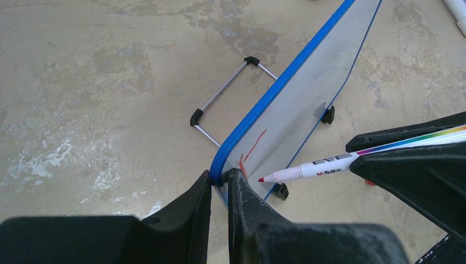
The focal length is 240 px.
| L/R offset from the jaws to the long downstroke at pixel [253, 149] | right 0.7 inches |
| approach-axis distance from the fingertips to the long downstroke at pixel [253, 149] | 0.6 inches |
